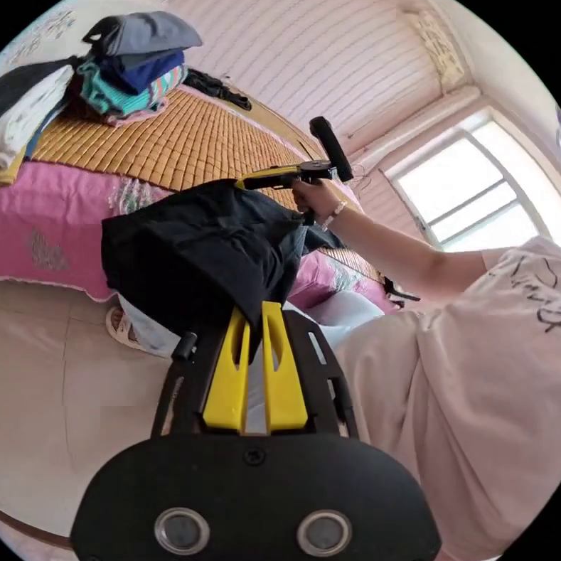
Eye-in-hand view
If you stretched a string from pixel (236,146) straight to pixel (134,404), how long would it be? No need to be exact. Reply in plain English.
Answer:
I'd say 1.05 m.
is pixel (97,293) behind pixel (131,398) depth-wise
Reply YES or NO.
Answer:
NO
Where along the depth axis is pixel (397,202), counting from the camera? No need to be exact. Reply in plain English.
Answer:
Its depth is about 2.06 m.
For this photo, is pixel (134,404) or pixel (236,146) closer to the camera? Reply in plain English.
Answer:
Going with pixel (134,404).
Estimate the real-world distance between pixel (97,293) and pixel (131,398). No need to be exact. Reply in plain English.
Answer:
It's about 0.40 m.
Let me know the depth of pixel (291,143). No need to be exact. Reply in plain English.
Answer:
1.27 m, roughly.
